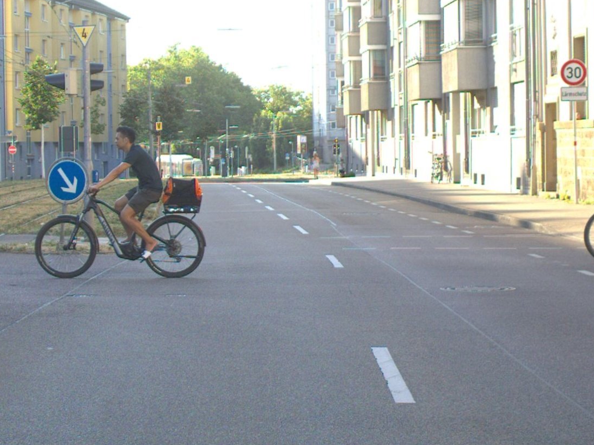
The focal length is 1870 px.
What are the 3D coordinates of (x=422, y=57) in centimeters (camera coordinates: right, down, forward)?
(462, -603, 6867)

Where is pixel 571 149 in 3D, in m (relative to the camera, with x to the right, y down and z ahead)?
(6.93, -1.84, 47.46)

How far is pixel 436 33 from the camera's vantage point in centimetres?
6565

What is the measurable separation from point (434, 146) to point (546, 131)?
83.1 ft

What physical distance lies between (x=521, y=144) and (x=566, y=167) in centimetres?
593

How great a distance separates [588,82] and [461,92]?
23.5m

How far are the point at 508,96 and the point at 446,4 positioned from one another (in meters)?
10.7

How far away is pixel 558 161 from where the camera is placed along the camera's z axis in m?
47.8

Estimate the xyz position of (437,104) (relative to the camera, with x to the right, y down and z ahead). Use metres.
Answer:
(5.41, -4.54, 72.08)

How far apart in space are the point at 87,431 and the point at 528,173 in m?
42.6

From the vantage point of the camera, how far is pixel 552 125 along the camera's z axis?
4801 cm

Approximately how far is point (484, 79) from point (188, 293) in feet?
125

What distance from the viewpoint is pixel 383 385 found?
39.2 feet

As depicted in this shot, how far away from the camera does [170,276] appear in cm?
2138

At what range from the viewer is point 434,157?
74.3 meters

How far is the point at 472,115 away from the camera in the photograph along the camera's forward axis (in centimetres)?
6360

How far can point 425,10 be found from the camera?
67891 millimetres

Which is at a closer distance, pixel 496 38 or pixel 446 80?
pixel 496 38

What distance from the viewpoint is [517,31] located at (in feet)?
175
